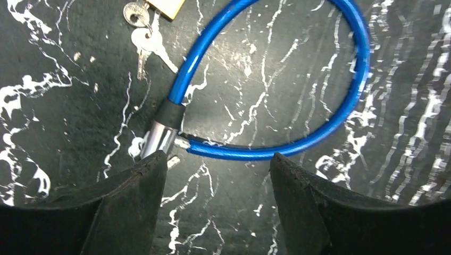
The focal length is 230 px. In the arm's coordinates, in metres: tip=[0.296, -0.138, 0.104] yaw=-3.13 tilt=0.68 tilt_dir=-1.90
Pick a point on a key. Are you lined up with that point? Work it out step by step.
Key: pixel (141, 33)
Spot straight below the gripper: (196, 127)
Gap right in the picture ≈ -0.045 m
Gap up in the picture ≈ 0.087 m
Picture right, in the arm's axes = (cos(yaw), sin(yaw)) = (cos(-3.13), sin(-3.13)) = (-1.000, -0.012)
Picture up, in the arm's axes = (-sin(yaw), cos(yaw)) = (0.012, -1.000)
Move = gap right * picture right + gap up * picture up = -0.045 * (-1.000, -0.012) + 0.087 * (0.012, -1.000) = (0.046, -0.086) m
Goal = tip + move = (0.296, -0.138) + (0.046, -0.086) = (0.342, -0.224) m
Distance to move = sqrt(0.046^2 + (-0.086)^2) = 0.098 m
Lined up (within 0.02 m)? 0.098 >= 0.02, so no
